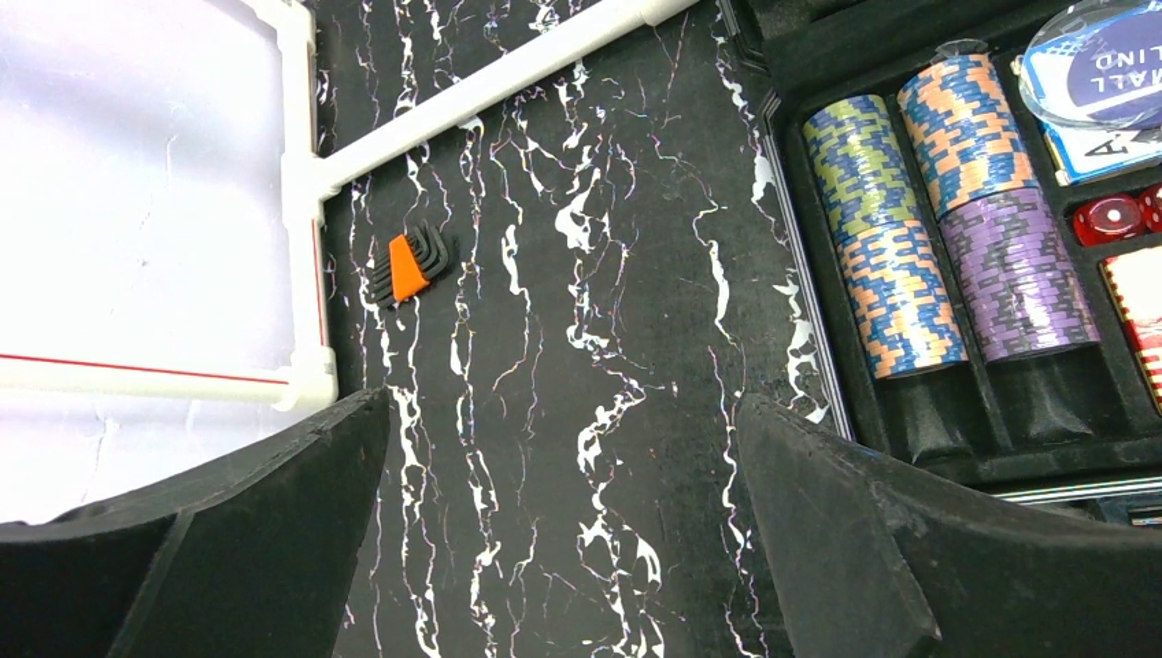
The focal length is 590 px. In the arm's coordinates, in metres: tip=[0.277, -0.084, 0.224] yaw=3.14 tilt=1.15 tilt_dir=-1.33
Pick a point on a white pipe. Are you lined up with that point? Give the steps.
White pipe: at (373, 144)
Going straight down, the gripper lands at: (742, 436)
Offset right in the picture ≈ -0.276 m
Offset up in the picture ≈ 0.240 m
Picture right, in the arm's axes = (cos(yaw), sin(yaw)) = (cos(3.14), sin(3.14)) = (-1.000, 0.002)
Picture up, in the arm's axes = (-sin(yaw), cos(yaw)) = (-0.002, -1.000)
Move = offset right × picture right + offset up × picture up = -0.276 × (-1.000, 0.002) + 0.240 × (-0.002, -1.000) = (0.276, -0.241) m
Target = tip + move = (0.277, -0.084) + (0.276, -0.241) = (0.553, -0.325) m
Distance to move = √(0.276² + (-0.241)²) = 0.366 m
Lined up (within 0.02 m)? 0.366 ≥ 0.02, so no
